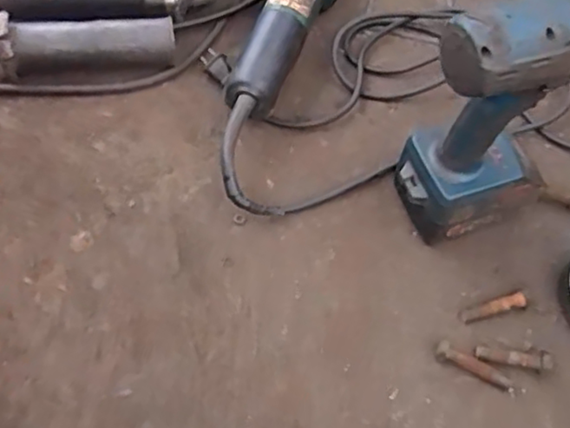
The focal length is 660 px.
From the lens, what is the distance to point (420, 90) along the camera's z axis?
68.0 centimetres

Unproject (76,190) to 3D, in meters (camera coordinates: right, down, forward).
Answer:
(-0.187, -0.022, 0.600)

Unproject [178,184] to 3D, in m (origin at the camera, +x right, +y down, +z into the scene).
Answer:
(-0.098, -0.028, 0.613)

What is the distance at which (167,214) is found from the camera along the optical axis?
594 millimetres

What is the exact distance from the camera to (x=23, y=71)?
2.108ft

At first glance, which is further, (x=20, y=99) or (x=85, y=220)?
(x=20, y=99)

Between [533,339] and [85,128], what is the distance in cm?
44.8

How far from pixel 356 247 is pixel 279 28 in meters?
0.227

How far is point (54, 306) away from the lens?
0.546m

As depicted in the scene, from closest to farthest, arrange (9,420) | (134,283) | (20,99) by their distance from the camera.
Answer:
(9,420) → (134,283) → (20,99)

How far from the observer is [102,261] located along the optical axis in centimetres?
56.7

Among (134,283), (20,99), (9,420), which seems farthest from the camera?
(20,99)

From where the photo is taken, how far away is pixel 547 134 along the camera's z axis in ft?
2.167

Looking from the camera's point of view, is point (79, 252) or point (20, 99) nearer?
point (79, 252)

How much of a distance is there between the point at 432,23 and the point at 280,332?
40.2 cm

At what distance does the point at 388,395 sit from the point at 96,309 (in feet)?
0.789

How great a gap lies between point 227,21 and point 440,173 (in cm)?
32.0

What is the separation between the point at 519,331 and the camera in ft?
1.822

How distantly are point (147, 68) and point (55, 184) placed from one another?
14.9 centimetres

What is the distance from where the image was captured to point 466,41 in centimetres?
40.0

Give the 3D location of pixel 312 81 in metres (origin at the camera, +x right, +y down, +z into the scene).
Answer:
(0.029, -0.140, 0.685)

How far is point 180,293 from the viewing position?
21.91 inches
